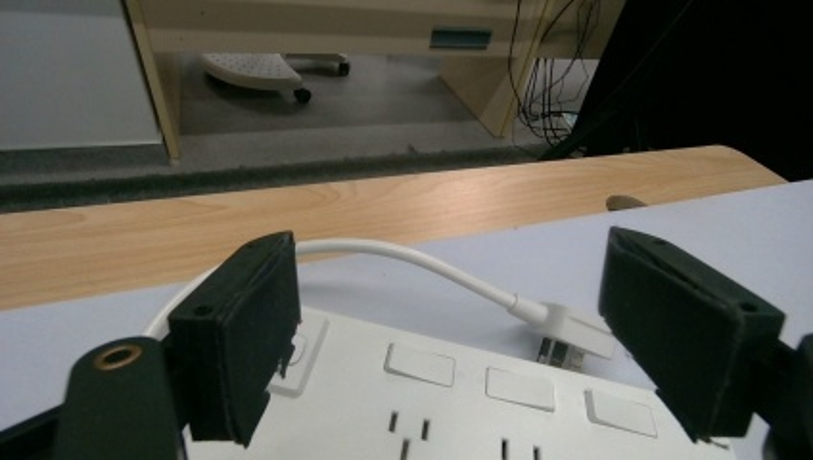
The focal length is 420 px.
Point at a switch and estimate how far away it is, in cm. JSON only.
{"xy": [526, 390], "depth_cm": 17.7}
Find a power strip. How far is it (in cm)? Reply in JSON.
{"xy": [395, 395], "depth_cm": 16.8}
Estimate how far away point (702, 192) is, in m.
0.419
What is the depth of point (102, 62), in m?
0.998
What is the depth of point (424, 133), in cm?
162.4
